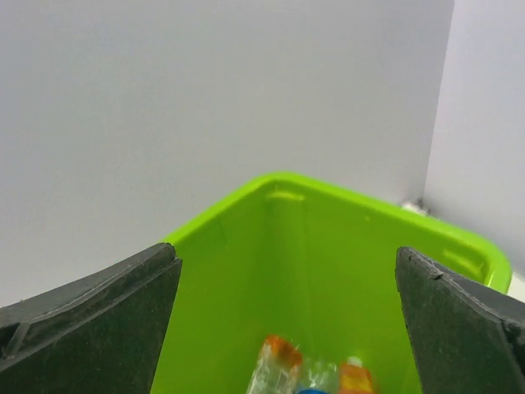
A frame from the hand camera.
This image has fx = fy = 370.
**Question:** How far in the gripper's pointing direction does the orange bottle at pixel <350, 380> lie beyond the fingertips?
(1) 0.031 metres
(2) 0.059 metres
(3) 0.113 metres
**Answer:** (2) 0.059 metres

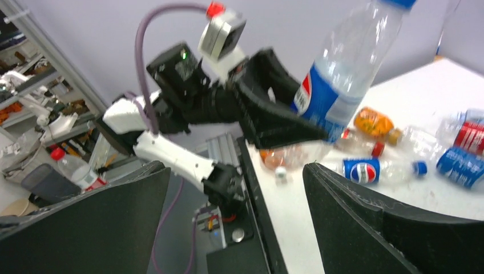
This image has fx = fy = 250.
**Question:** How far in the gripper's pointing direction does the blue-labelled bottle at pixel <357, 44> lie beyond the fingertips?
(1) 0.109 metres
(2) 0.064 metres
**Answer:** (1) 0.109 metres

